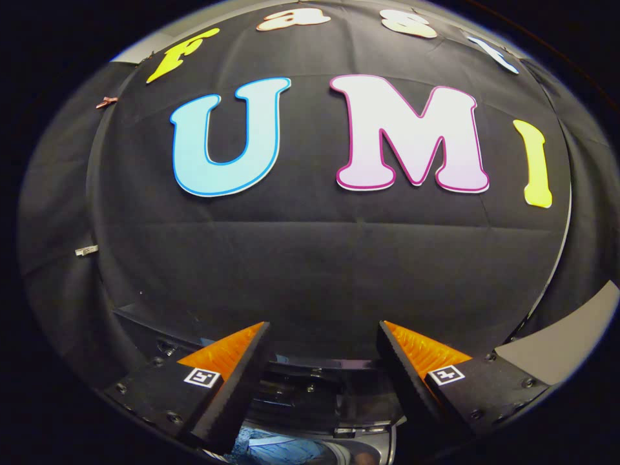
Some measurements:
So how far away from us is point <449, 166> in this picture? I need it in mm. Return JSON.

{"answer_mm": 363}

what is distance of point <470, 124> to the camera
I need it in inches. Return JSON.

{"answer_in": 12.8}

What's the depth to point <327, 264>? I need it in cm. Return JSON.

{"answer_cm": 44.8}

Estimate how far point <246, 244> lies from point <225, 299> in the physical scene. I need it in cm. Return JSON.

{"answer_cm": 19.6}

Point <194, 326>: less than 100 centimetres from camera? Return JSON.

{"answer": true}

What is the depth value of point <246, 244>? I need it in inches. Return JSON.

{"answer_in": 18.2}

